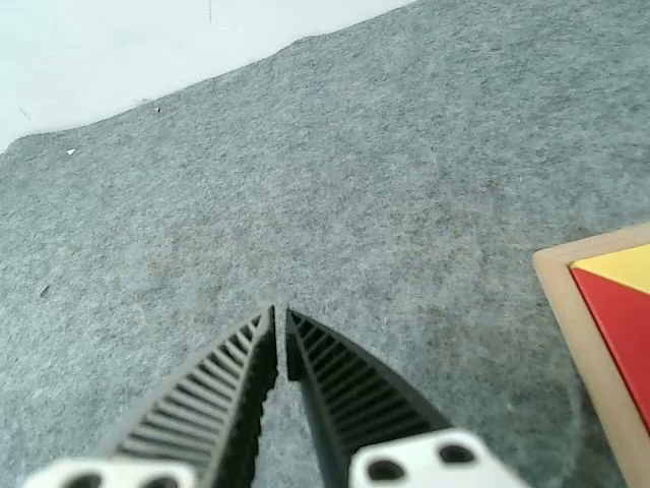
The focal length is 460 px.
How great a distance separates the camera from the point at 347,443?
0.08 meters

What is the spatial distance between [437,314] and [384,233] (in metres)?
0.05

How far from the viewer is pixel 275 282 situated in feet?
0.77

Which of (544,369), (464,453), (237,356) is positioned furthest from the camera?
(544,369)

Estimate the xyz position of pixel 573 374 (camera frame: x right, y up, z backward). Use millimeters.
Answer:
(96, -50, -174)

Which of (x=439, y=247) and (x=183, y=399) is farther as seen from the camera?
(x=439, y=247)

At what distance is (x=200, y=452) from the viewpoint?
0.08 m

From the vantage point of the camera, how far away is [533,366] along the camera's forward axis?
0.587 ft

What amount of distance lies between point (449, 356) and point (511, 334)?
1.03 inches

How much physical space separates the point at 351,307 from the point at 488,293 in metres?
0.06

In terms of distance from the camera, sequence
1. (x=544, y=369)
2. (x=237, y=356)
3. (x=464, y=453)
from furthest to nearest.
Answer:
(x=544, y=369) → (x=237, y=356) → (x=464, y=453)

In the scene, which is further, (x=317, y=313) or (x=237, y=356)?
(x=317, y=313)

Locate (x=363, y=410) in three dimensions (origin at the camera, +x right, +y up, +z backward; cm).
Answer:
(0.9, -3.3, -9.0)

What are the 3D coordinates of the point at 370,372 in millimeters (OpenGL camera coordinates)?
(12, -28, -99)

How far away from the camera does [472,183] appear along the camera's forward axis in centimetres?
23.3

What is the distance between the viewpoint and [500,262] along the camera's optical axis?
0.21 meters

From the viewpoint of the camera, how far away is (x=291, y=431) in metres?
0.19

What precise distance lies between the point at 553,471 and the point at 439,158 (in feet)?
0.50

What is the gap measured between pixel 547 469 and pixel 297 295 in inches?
4.82

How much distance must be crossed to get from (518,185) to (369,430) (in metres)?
0.18

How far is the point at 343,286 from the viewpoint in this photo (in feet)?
0.72

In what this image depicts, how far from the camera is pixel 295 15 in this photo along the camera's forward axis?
0.35 m
